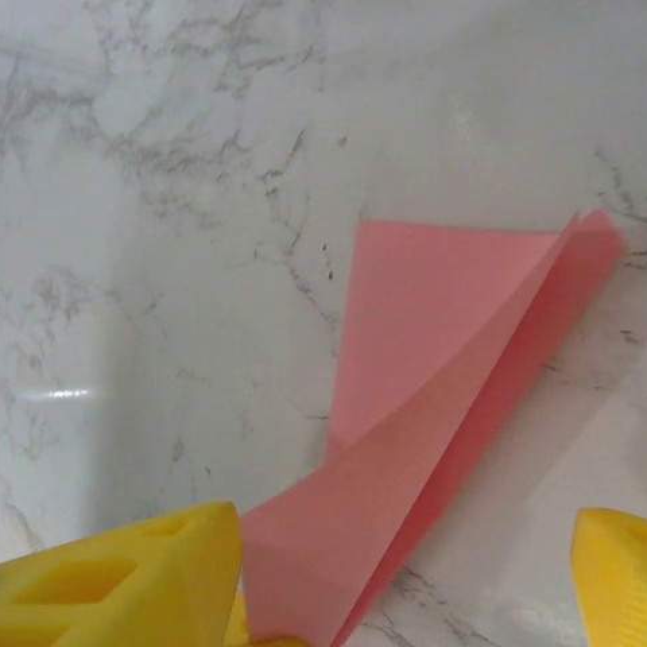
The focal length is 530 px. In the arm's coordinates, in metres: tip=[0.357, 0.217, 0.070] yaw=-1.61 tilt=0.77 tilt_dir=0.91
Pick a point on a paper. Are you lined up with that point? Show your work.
Paper: pixel (456, 316)
Spot straight below the gripper: (544, 465)
Offset right in the image ≈ -0.025 m
Offset up in the image ≈ 0.039 m
Image right, in the arm's axes = (cos(yaw), sin(yaw)) = (cos(-1.61), sin(-1.61)) = (-0.039, -0.999)
Image up, in the arm's axes = (-sin(yaw), cos(yaw)) = (0.999, -0.039)
Move = offset right × image right + offset up × image up = -0.025 × (-0.039, -0.999) + 0.039 × (0.999, -0.039) = (0.040, 0.023) m
New position = tip + move = (0.357, 0.217) + (0.040, 0.023) = (0.397, 0.240) m
Length of the move = √(0.040² + 0.023²) = 0.046 m
Lined up (within 0.02 m)? 0.046 ≥ 0.02, so no
